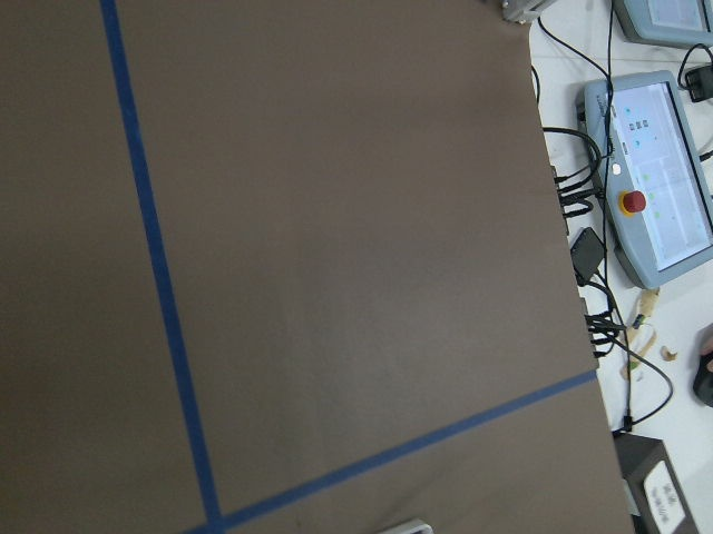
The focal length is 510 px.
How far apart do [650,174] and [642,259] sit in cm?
13.1

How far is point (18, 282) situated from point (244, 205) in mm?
152

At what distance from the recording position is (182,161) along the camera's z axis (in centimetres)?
36.8

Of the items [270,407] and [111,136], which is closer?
[111,136]

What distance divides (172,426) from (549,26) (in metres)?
0.70

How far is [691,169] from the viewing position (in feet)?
2.59

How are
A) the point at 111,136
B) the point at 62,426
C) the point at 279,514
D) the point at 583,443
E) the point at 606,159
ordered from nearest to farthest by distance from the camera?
the point at 62,426 < the point at 111,136 < the point at 279,514 < the point at 583,443 < the point at 606,159

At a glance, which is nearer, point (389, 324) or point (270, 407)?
point (270, 407)

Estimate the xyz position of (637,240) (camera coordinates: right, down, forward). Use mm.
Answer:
(383, -33, 704)

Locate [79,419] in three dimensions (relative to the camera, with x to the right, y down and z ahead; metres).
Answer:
(-0.174, 0.097, 0.321)

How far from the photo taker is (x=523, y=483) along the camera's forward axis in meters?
0.48

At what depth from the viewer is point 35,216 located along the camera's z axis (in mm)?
323

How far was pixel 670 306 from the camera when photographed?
0.77m

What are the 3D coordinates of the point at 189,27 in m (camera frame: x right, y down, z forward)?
(-0.124, -0.176, 0.381)

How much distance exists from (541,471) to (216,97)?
43.7 cm

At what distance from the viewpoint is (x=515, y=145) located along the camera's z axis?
0.52m

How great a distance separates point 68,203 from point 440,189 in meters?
0.30

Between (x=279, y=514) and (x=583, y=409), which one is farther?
(x=583, y=409)

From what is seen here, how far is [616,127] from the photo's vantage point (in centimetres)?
71.6

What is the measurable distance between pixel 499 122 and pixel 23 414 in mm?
461

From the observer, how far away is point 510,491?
46.8 centimetres

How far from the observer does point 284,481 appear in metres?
0.38

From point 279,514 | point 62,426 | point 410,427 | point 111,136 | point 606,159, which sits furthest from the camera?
point 606,159
